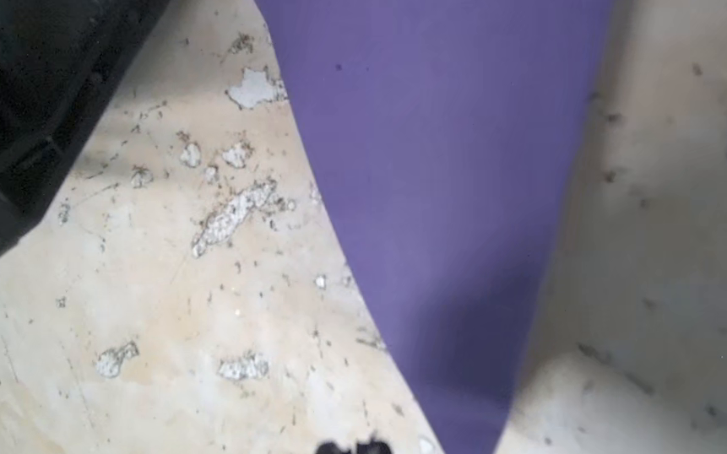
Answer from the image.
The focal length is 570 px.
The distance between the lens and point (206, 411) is 7.1 inches.
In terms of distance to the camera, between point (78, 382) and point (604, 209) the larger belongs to point (78, 382).
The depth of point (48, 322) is 8.4 inches.
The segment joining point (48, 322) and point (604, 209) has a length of 7.8 inches.
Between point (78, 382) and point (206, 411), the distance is 2.6 inches.
